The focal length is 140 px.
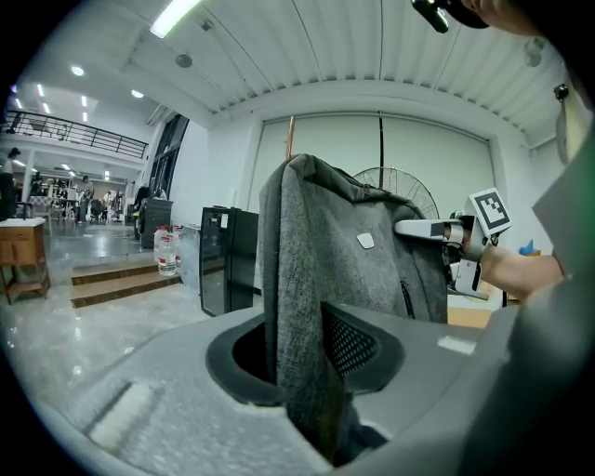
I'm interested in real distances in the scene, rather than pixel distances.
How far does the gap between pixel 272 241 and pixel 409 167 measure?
6.364 ft

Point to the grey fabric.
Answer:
(302,278)

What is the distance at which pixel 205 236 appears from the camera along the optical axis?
109.2 centimetres

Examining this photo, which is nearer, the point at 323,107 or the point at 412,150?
the point at 412,150

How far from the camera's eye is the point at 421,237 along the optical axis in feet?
0.549

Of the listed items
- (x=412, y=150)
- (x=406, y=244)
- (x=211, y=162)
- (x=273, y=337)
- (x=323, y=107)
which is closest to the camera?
(x=273, y=337)

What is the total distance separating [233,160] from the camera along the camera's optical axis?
179.3cm

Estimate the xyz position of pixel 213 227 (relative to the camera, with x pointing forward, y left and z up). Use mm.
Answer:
(1059, 713, 73)

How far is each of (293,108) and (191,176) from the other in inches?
82.41

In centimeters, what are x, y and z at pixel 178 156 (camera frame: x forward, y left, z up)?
(230.2, 267.4, 177.1)

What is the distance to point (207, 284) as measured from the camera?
1120 millimetres

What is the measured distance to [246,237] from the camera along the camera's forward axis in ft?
3.970

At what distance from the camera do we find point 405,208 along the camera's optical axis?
0.208m

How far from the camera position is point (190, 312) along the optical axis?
111.1 cm

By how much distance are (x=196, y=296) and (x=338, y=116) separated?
2.939 metres

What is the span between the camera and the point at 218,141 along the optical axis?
1.907 meters

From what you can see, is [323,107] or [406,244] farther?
[323,107]

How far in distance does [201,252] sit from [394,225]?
1402 mm
